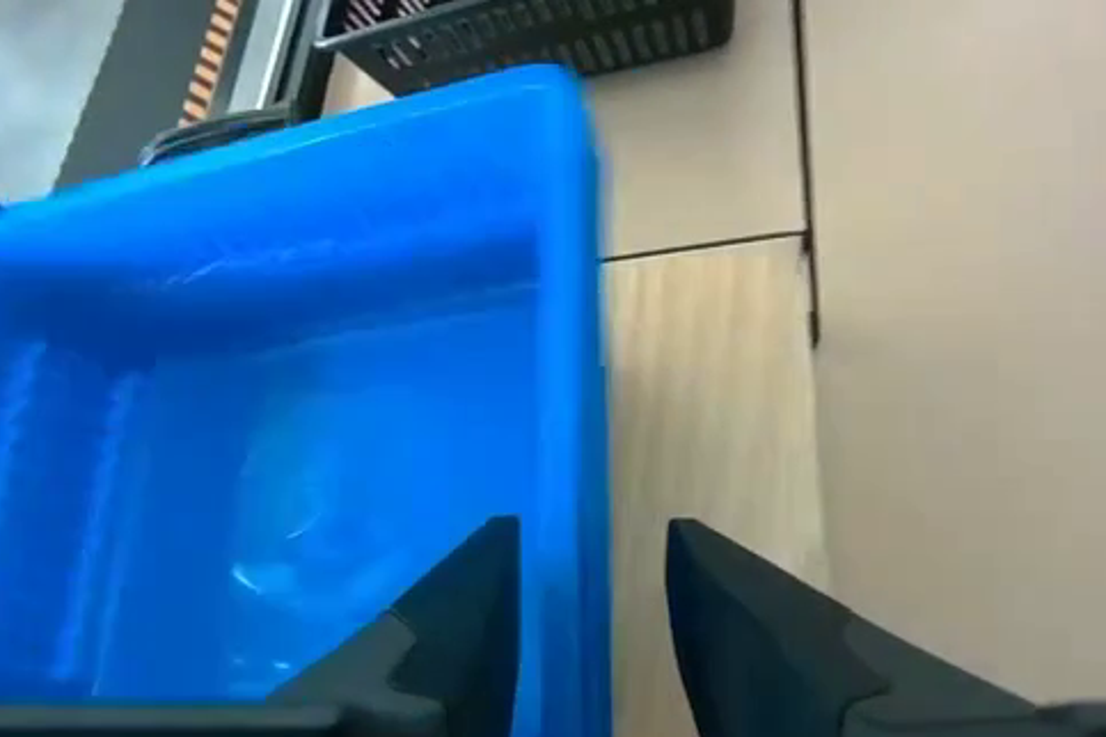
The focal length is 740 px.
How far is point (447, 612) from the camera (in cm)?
7.4
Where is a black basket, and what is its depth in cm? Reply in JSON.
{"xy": [422, 44], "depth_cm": 30.4}
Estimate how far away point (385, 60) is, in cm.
31.2
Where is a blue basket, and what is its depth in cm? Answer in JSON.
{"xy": [127, 461], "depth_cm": 21.5}
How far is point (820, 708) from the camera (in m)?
0.061
